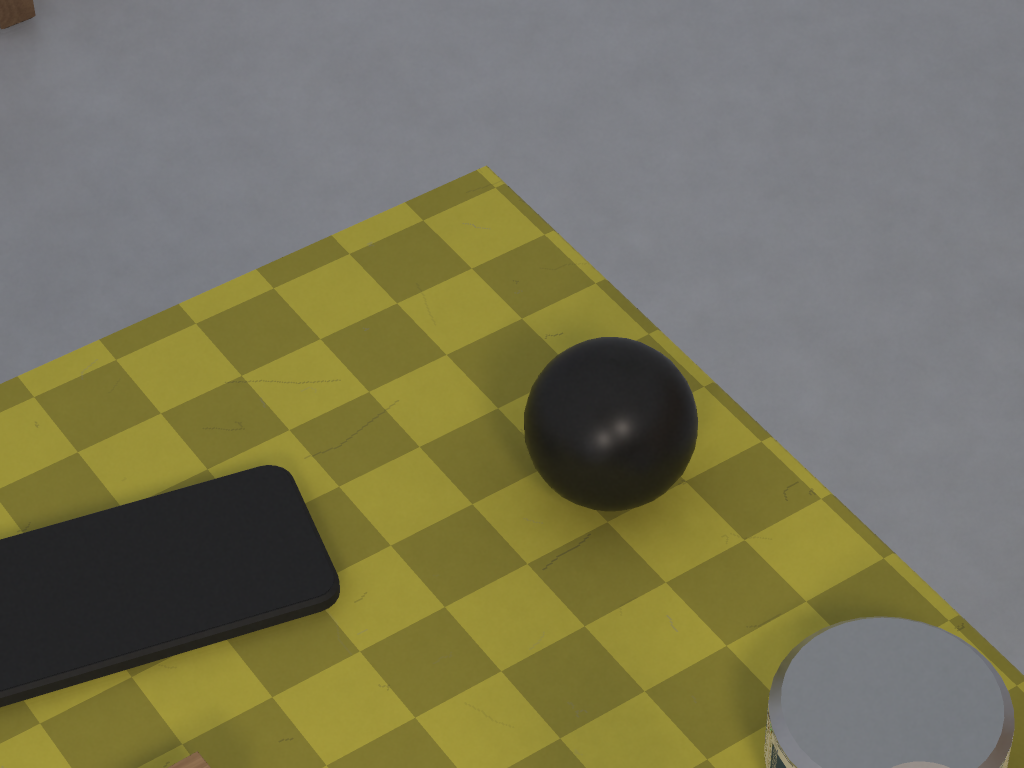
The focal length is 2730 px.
Please determine how far apart the ball near (610, 424) and the spot at (789, 660) are.
around 114 mm
depth from camera for the ball near (610, 424)
around 1009 mm
Between the spot at (248, 31) and the spot at (168, 522), which is further from where the shot was taken?
the spot at (248, 31)
